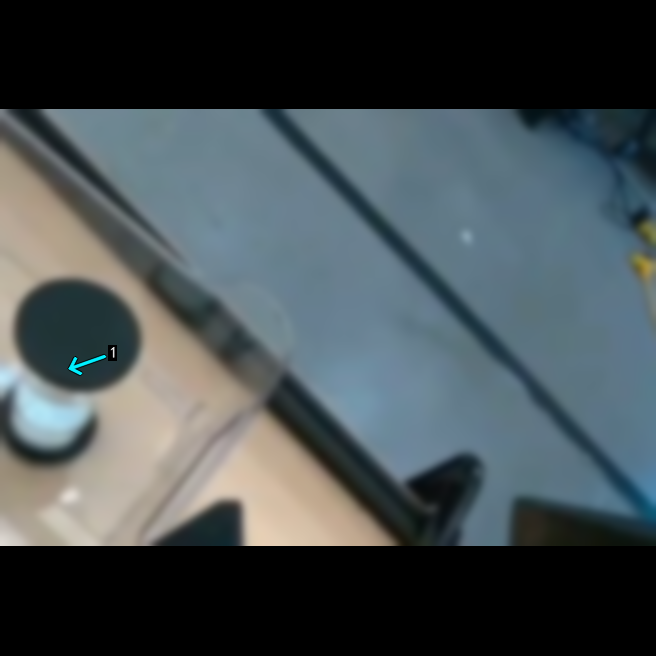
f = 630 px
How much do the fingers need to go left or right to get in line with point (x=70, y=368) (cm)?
left by 10.7 cm
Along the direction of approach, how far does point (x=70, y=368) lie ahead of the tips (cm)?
13.0 cm
